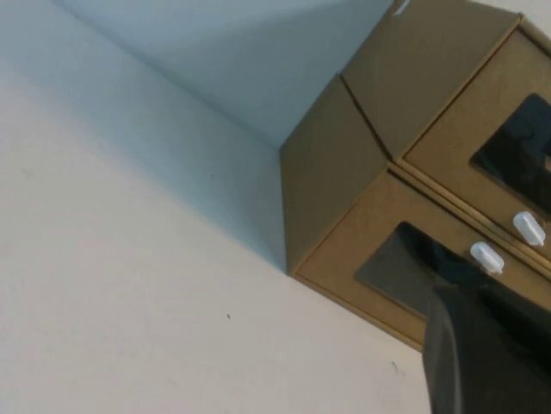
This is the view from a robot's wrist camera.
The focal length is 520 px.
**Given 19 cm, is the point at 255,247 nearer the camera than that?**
No.

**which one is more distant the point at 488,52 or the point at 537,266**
Of the point at 488,52 and the point at 537,266, the more distant from the viewpoint is the point at 537,266.

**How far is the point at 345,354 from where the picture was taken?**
The point at 345,354 sits 40 cm from the camera.

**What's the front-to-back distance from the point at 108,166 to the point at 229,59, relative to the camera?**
Behind the point at 108,166, at a greater camera distance, sits the point at 229,59, by 25 cm.

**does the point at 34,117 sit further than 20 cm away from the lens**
Yes.

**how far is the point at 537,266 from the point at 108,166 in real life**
The real-world distance between the point at 108,166 and the point at 537,266 is approximately 36 cm.

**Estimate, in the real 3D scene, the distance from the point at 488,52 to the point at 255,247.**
The point at 488,52 and the point at 255,247 are 23 cm apart.

